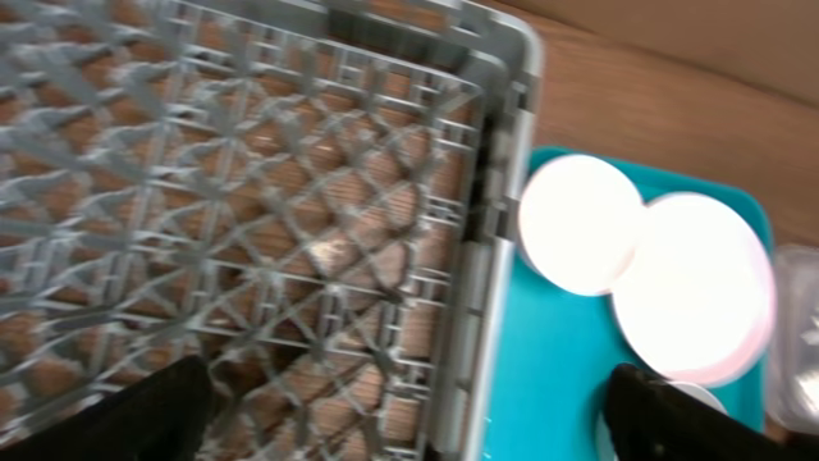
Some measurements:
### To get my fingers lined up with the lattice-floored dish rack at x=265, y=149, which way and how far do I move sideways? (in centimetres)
Left: 12.3 cm

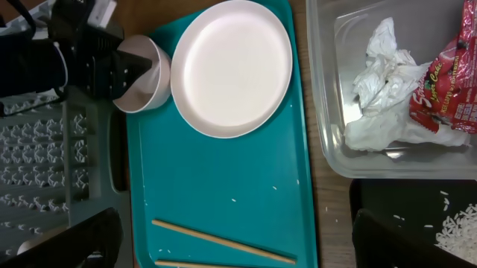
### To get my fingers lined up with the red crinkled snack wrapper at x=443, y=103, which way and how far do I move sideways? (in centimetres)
Right: 17.0 cm

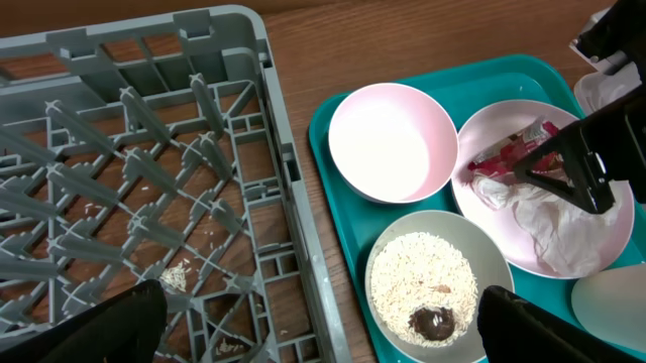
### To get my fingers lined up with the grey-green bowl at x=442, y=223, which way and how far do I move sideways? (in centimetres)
Right: 10.4 cm

